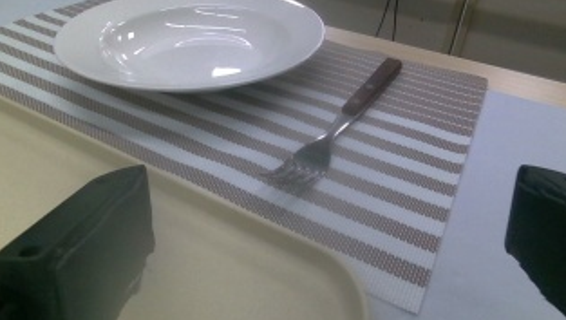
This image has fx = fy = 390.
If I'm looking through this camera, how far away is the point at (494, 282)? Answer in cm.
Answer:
~17.8 cm
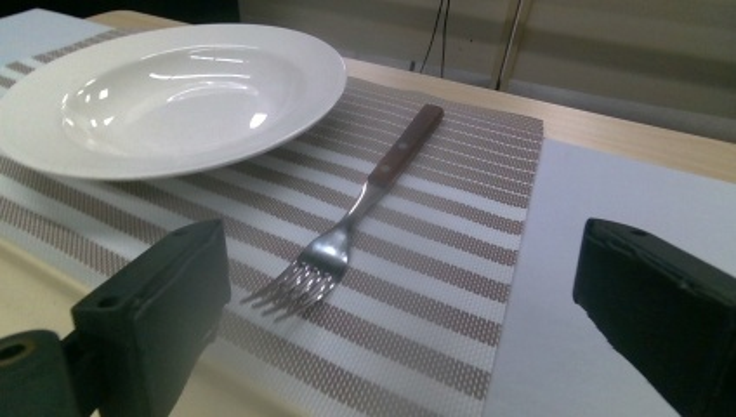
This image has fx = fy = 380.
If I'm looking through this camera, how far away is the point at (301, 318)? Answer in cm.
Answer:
~15.8 cm
